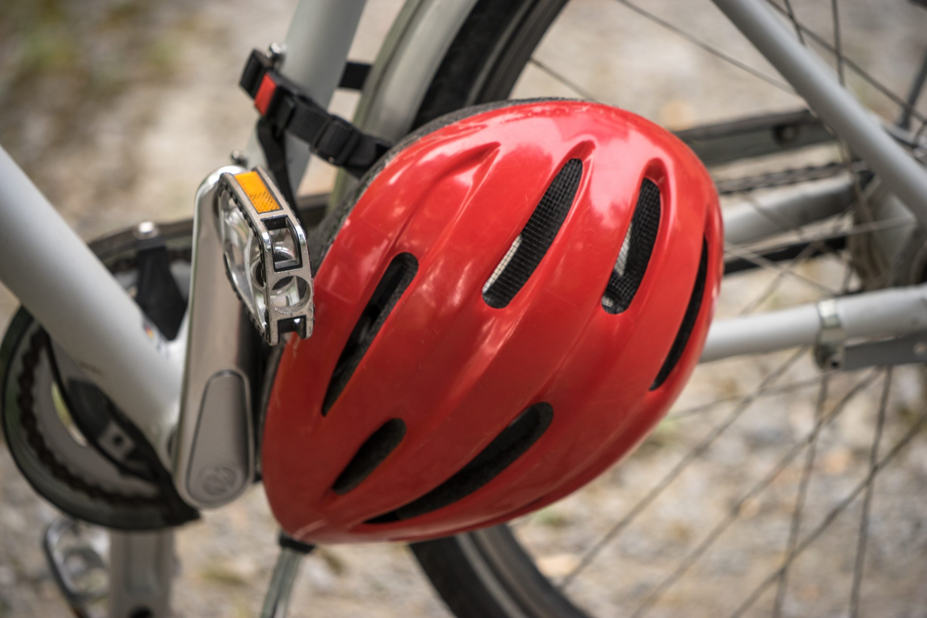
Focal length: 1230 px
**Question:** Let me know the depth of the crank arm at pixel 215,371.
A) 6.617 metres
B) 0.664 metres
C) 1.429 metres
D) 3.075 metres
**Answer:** B

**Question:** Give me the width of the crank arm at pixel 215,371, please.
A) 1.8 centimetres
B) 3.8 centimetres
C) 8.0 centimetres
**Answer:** B

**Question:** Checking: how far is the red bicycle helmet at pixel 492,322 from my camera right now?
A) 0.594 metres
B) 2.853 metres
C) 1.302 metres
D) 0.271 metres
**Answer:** A

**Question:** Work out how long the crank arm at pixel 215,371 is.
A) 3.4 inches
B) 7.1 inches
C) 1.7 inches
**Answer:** B

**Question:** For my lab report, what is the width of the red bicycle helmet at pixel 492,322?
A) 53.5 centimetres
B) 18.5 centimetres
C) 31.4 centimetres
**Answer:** B

